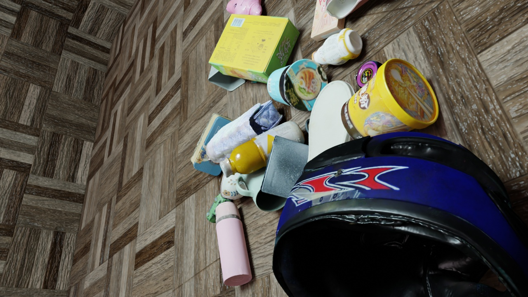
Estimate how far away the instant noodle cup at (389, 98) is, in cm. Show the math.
Opposite edges: (341, 108), (438, 108)
Actual size across the line of sight: about 16.0 cm
Size in pixels = 438 - 341 = 97 px
Focal length: about 380 px
Distance from the camera = focal length * actual size / size in pixels = 380 * 16.0 / 97 = 62.7 cm
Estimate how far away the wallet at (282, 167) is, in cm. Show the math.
Opposite edges: (293, 141), (277, 196)
Actual size across the line of sight: about 11.9 cm
Size in pixels = sqrt((293 - 277)^2 + (196 - 141)^2) = 57 px
Distance from the camera = focal length * actual size / size in pixels = 380 * 11.9 / 57 = 79.3 cm
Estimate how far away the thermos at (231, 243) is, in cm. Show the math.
Opposite edges: (223, 202), (238, 285)
Actual size across the line of sight: about 20.5 cm
Size in pixels = sqrt((238 - 223)^2 + (285 - 202)^2) = 84 px
Distance from the camera = focal length * actual size / size in pixels = 380 * 20.5 / 84 = 92.7 cm
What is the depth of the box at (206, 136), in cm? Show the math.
Opposite edges: (222, 115), (203, 172)
Actual size across the line of sight: about 17.1 cm
Size in pixels = sqrt((222 - 203)^2 + (172 - 115)^2) = 60 px
Distance from the camera = focal length * actual size / size in pixels = 380 * 17.1 / 60 = 108.3 cm
